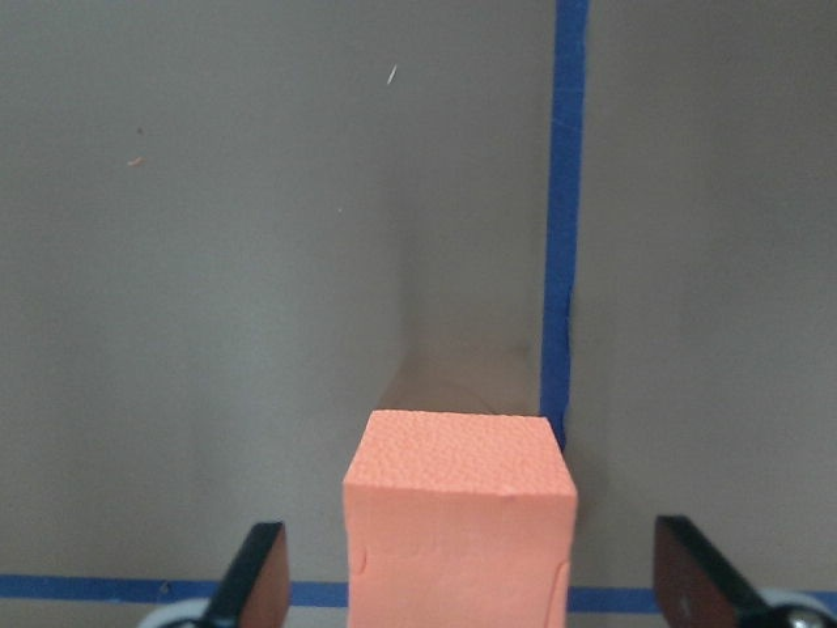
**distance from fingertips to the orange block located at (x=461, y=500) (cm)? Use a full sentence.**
Measured at the fingertips, my distance to the orange block located at (x=461, y=500) is 1.9 centimeters.

